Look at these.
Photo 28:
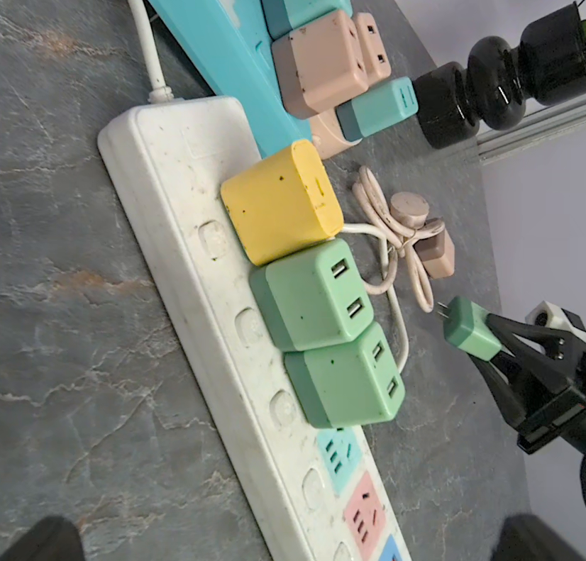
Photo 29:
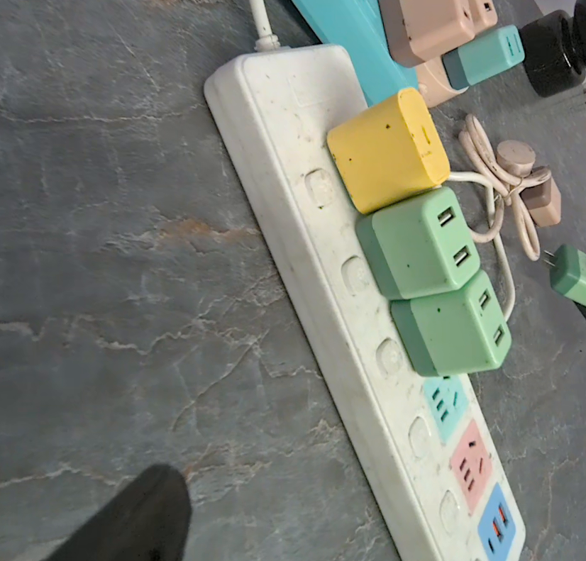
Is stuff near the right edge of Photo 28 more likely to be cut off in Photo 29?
yes
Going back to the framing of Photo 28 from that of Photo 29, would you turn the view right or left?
right
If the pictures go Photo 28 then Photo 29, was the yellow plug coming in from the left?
yes
